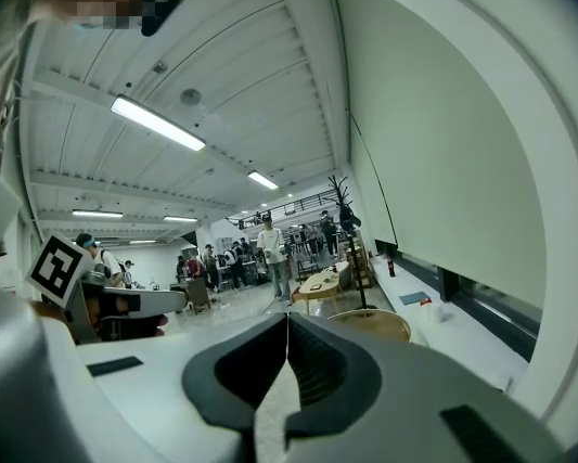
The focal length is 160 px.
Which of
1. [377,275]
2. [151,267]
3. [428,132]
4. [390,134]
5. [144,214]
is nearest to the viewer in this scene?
[428,132]

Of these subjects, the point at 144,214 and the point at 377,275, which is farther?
the point at 144,214

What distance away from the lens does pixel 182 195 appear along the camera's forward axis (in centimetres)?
373.0

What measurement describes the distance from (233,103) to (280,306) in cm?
318.5

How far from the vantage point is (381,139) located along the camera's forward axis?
1223 millimetres

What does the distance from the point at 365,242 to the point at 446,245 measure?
9.141 ft

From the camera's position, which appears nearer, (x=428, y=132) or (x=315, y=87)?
(x=428, y=132)

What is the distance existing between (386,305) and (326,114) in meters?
2.81

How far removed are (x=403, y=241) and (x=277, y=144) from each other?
2.60 meters

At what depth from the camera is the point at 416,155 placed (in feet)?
2.50

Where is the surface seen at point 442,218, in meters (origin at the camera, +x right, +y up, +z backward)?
(0.809, 0.073, -0.674)

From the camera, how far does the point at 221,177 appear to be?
11.429 ft

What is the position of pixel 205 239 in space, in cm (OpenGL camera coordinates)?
(-253.5, -22.3, -471.1)

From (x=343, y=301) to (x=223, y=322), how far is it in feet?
6.60

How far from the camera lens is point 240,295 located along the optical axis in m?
4.13

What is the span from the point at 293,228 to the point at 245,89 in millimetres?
4049

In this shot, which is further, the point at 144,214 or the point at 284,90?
the point at 144,214

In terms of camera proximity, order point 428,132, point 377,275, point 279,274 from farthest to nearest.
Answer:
point 279,274 > point 377,275 > point 428,132

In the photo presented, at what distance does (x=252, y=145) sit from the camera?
8.858 ft

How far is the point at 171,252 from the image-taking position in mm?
5038

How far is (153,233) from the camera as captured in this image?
4691mm

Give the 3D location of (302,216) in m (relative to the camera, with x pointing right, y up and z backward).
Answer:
(0.411, 0.484, -5.189)

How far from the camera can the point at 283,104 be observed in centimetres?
193.1
